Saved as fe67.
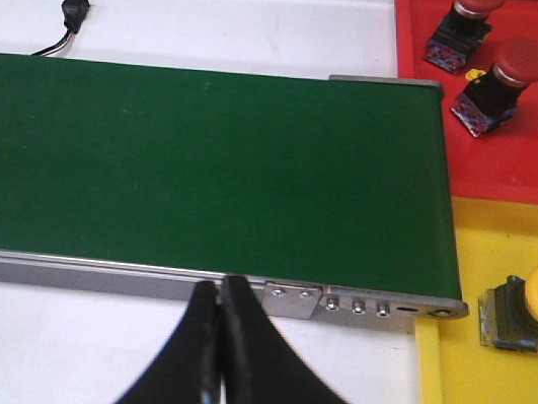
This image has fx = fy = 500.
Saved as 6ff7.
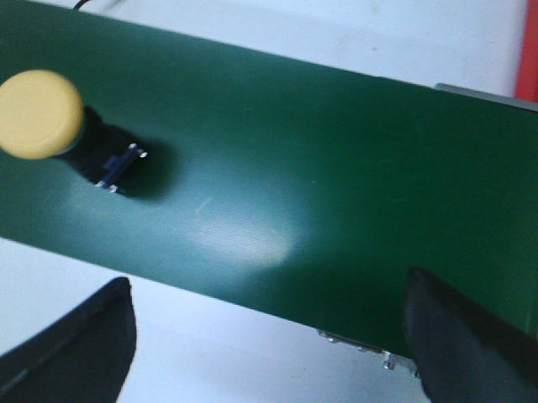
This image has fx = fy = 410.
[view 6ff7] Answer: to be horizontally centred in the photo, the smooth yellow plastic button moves right.
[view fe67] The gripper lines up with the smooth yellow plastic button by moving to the right.
